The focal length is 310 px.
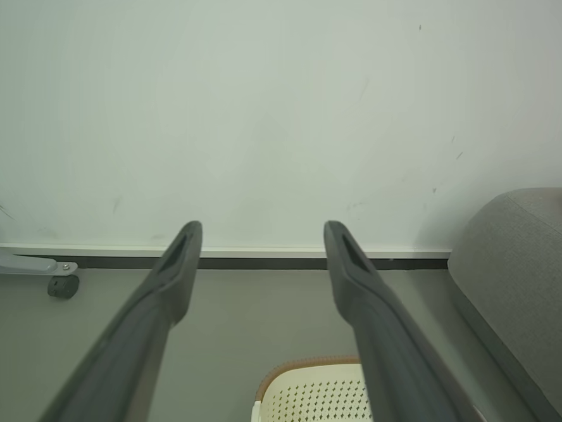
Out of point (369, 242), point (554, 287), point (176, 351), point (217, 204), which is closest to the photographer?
point (554, 287)

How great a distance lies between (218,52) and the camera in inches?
22.70

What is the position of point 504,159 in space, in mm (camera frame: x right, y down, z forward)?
(548, -125, 777)

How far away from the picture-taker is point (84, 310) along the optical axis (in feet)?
2.159

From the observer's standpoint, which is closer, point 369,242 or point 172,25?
point 172,25

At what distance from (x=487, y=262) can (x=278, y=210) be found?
45.7cm

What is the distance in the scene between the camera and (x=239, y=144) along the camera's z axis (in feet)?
2.190

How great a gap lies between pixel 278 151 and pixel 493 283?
0.513 m

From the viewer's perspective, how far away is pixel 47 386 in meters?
0.510

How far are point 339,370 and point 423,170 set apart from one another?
507 millimetres

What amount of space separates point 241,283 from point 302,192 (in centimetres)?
28.5

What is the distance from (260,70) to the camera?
0.602m

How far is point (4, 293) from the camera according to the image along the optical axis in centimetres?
65.9

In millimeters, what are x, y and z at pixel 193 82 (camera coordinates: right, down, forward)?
(-169, -249, 594)

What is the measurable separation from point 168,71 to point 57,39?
7.84 inches

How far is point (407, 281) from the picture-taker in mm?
869

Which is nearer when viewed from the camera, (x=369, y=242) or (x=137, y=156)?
(x=137, y=156)

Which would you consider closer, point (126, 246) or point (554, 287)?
point (554, 287)

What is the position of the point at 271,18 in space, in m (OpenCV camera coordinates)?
(-0.016, -0.349, 0.562)

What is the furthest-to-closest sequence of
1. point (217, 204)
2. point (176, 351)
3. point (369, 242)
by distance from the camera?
point (369, 242)
point (217, 204)
point (176, 351)

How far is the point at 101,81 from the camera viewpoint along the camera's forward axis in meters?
0.567

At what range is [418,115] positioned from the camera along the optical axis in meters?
0.692

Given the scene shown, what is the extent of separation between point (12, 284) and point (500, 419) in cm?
109.0
